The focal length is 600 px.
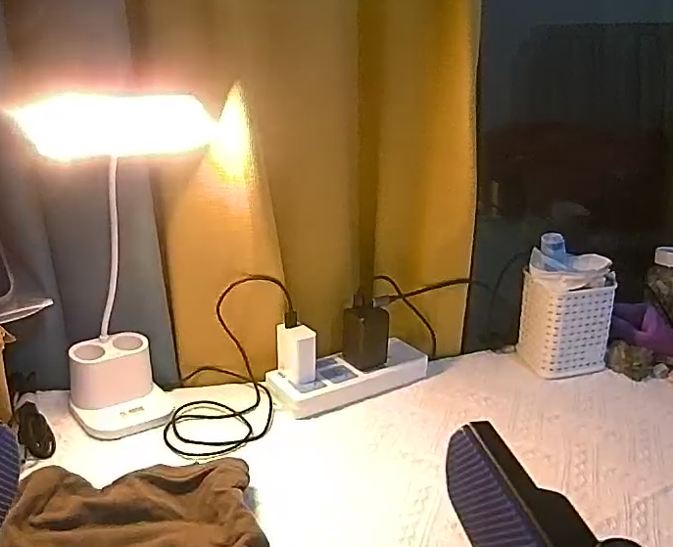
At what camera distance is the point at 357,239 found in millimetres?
665

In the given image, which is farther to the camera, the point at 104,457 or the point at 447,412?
the point at 447,412

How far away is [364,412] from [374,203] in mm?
227

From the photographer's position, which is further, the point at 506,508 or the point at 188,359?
the point at 188,359

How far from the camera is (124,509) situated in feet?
1.419

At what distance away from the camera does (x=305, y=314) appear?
664 millimetres

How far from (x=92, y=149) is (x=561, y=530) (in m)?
0.517

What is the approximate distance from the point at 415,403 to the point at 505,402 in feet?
0.335

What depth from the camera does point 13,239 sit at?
0.534m

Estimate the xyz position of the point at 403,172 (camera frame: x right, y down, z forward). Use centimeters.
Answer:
(7.3, -10.8, 64.0)

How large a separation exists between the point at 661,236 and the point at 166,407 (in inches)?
28.38

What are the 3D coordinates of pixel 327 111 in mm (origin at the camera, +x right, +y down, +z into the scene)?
(-6, -162, 588)

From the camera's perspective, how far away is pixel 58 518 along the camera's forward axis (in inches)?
15.78

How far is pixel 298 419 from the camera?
0.612 metres

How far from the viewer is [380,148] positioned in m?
0.634

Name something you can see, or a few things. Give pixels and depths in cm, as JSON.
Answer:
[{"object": "lit desk lamp", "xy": [112, 247], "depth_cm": 57.2}, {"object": "white textured cloth", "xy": [617, 468], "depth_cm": 51.8}, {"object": "white basket", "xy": [567, 320], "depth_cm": 65.8}]

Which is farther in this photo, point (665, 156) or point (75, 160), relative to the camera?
point (665, 156)

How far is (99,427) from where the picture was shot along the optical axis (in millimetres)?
557
